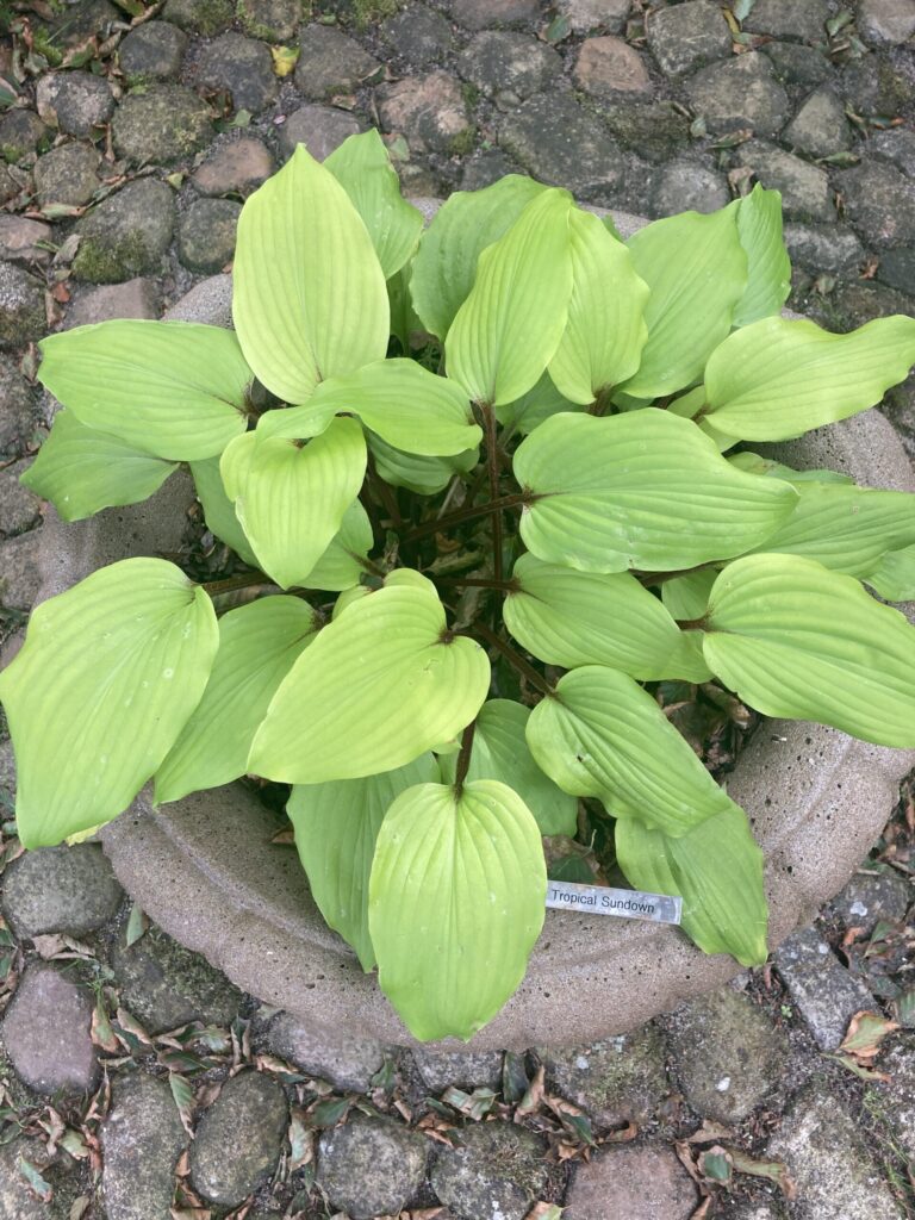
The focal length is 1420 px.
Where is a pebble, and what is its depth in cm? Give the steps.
Pixel: (726, 1054)
Edge pixels: (711, 993), (741, 1120)
Size in pixels = √((741 - 711)² + (1120 - 993)²) = 130 px
Real size ≈ 9.7 cm
Distance = focal length · real size / size in pixels = 1420 · 9.7 / 130 = 106.0 cm
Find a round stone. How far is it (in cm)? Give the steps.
Pixel: (240, 1138)
Edge pixels: (212, 1202), (266, 1076)
Size in pixels = √((266 - 212)² + (1202 - 1076)²) = 137 px
Real size ≈ 9.9 cm
Distance = focal length · real size / size in pixels = 1420 · 9.9 / 137 = 102.6 cm
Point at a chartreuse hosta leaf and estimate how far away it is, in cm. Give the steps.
Pixel: (639, 496)
Edge pixels: (518, 480), (790, 512)
Size in pixels = √((790 - 518)² + (512 - 480)²) = 274 px
Real size ≈ 15.7 cm
Distance = focal length · real size / size in pixels = 1420 · 15.7 / 274 = 81.4 cm
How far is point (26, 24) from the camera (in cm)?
132.4
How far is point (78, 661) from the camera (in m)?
0.831
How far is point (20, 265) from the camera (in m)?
1.255
